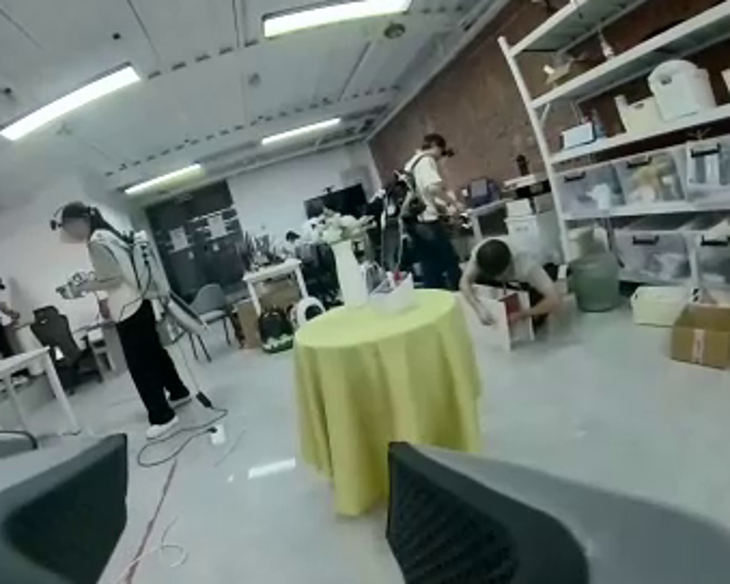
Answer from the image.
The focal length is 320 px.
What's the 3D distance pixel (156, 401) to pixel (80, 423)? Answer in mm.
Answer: 1112
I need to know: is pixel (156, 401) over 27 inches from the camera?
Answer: yes
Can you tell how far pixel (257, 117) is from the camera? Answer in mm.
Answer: 4104
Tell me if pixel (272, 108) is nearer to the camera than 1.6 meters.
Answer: no
